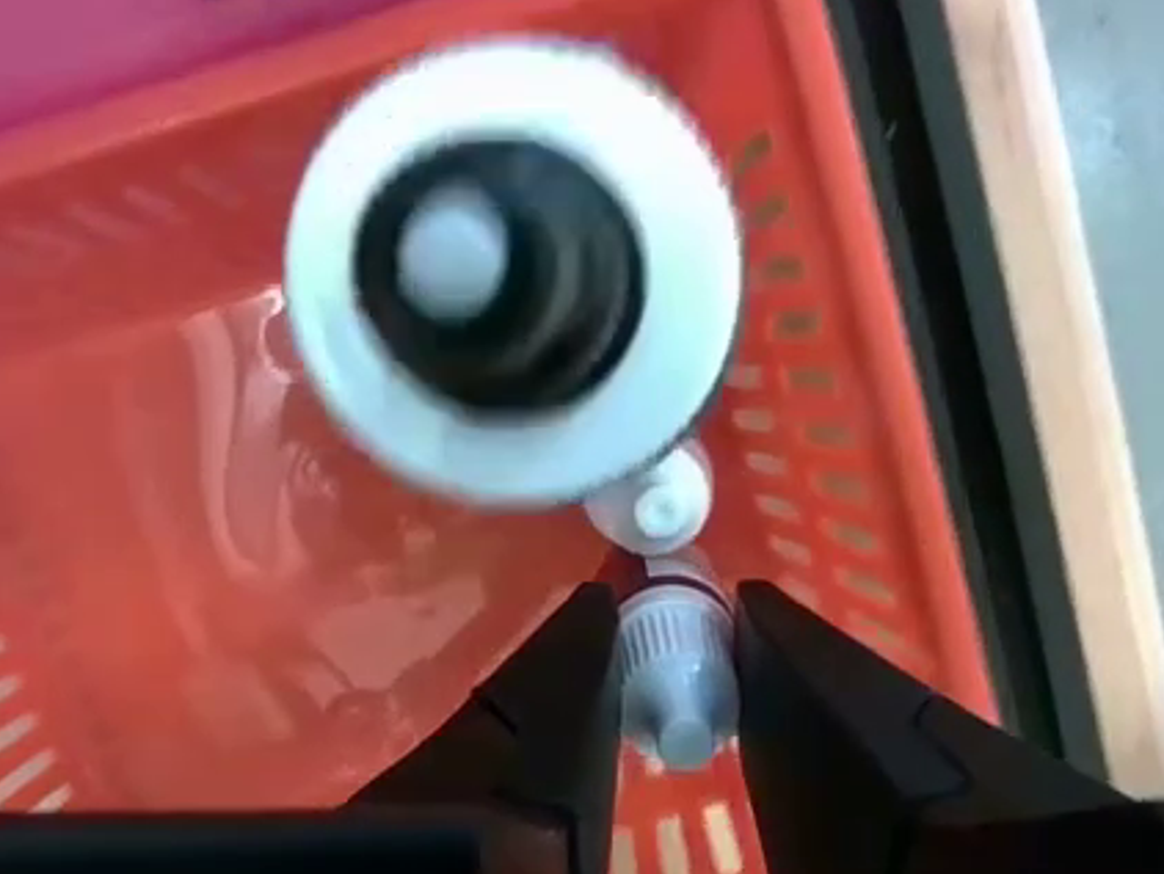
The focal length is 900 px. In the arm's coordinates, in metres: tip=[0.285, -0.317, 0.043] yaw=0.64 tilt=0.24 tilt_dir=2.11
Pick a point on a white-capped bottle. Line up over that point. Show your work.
White-capped bottle: pixel (677, 665)
Spot straight below the gripper: (690, 631)
Error right in the picture ≈ -0.002 m
Error up in the picture ≈ 0.000 m
Picture right, in the arm's axes = (cos(yaw), sin(yaw)) = (cos(0.64), sin(0.64)) = (0.802, 0.597)
Picture up, in the arm's axes = (-sin(yaw), cos(yaw)) = (-0.597, 0.802)
Move = error right × picture right + error up × picture up = -0.002 × (0.802, 0.597) + 0.000 × (-0.597, 0.802) = (-0.002, -0.001) m
New position = tip + move = (0.285, -0.317) + (-0.002, -0.001) = (0.283, -0.318) m
Distance to move = √((-0.002)² + (-0.001)²) = 0.002 m
Already lined up (within 0.02 m)? 0.002 < 0.02, so yes
